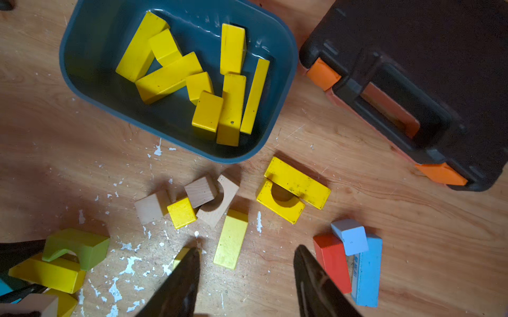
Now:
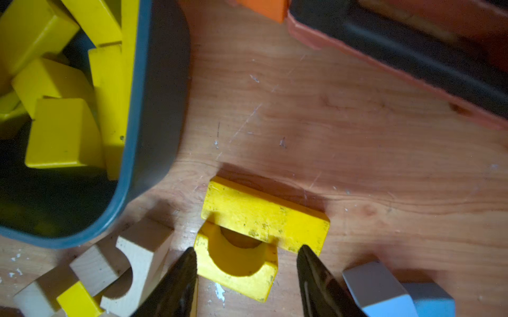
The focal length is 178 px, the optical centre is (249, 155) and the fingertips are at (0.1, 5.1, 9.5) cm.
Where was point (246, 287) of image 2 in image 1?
[286, 213]
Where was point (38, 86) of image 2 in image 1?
[201, 84]
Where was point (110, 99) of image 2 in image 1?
[231, 101]
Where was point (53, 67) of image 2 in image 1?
[209, 77]
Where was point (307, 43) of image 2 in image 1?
[333, 102]
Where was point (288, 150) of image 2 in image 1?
[314, 151]
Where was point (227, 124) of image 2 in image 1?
[285, 130]
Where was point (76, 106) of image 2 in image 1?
[219, 100]
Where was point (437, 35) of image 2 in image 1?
[388, 115]
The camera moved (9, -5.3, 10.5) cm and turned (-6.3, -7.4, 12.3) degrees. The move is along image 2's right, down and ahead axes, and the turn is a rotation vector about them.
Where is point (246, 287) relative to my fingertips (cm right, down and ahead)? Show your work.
Same point in image 1: (286, 213)
Lens distortion: small
With the camera's turn undone = (286, 213) rotated by (6.3, 7.4, -12.3) degrees = (319, 182)
Parallax in y = 182 - 287 = -105 px
Pixels from centre = 182 - 155 = 27 px
Depth = (focal length * move down - pixels from centre * move ahead) / parallax = (178 * (-5.3) - 27 * 10.5) / (-105) = (-943.4 - 283.5) / (-105) = -1226.9 / (-105) = 11.7 cm
Right of the camera ~ -0.2 cm
Down from the camera ~ 8.1 cm
Offset = (right, down, depth) - fingertips = (-0.2, 8.1, 11.7) - (0.1, 5.1, 9.5) = (-0.3, 3.0, 2.2) cm
If I closed now, would that point be between the fingertips? no
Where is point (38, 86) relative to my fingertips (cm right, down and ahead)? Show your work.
Same point in image 1: (201, 84)
Lens distortion: small
With the camera's turn undone = (201, 84) rotated by (6.3, 7.4, -12.3) degrees = (207, 73)
Parallax in x = 207 - 38 = 169 px
Pixels from centre = 207 - 249 = -42 px
Depth = (focal length * move right - pixels from centre * move ahead) / parallax = (178 * 9 - (-42) * 10.5) / 169 = (1602 - (-441)) / 169 = 2043 / 169 = 12.1 cm
Right of the camera ~ -14.4 cm
Down from the camera ~ -4.4 cm
Offset = (right, down, depth) - fingertips = (-14.4, -4.4, 12.1) - (0.1, 5.1, 9.5) = (-14.5, -9.5, 2.6) cm
If I closed now, would that point be between the fingertips? no
